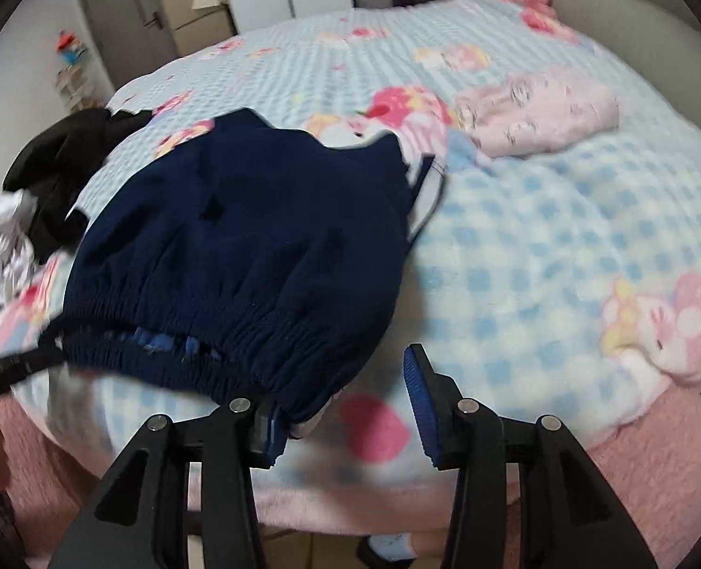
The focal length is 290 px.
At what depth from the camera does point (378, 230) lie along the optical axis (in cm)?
14.6

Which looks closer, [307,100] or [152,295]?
[152,295]

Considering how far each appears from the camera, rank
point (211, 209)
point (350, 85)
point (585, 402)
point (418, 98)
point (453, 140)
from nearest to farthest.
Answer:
point (585, 402) → point (211, 209) → point (453, 140) → point (418, 98) → point (350, 85)

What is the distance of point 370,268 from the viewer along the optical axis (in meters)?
0.132

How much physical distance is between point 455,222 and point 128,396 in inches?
10.80

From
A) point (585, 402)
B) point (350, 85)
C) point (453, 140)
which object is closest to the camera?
point (585, 402)

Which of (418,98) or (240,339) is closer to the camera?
(240,339)

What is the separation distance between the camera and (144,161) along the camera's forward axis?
0.359 meters

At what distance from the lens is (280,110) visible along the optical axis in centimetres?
34.8

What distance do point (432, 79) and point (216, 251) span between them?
42.8cm

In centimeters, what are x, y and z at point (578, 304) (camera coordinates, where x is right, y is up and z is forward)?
(14.2, -1.3, 13.8)

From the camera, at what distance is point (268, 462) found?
68 millimetres

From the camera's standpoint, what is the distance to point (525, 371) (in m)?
0.132

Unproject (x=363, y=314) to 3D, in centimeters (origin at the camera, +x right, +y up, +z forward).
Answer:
(0.6, -1.2, 11.9)

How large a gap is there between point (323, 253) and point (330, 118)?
0.832 feet

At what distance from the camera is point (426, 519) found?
0.105 m

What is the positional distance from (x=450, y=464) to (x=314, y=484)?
0.091 meters

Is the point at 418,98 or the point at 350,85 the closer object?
the point at 418,98

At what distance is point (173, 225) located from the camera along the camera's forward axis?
15.0 cm

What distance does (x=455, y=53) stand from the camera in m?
0.402

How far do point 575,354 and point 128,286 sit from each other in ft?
0.864

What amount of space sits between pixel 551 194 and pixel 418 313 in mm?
157

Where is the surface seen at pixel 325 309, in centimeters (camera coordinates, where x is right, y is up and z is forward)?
(-1.0, -1.0, 11.6)
